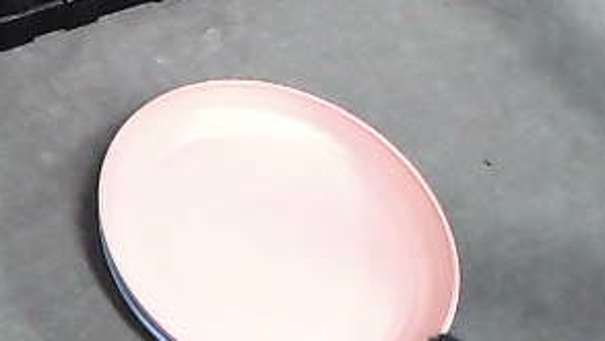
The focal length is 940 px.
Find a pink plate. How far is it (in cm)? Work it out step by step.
Position in the image: (271, 234)
Edges: (107, 153), (447, 324)
Size in pixels = √((447 - 107)² + (324 - 153)²) = 381 px
Physical size ≈ 20.1 cm
Depth = focal length · physical size / size in pixels = 940 · 20.1 / 381 = 49.6 cm
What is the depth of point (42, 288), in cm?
47.8
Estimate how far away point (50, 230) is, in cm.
50.2
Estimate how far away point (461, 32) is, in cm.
68.9
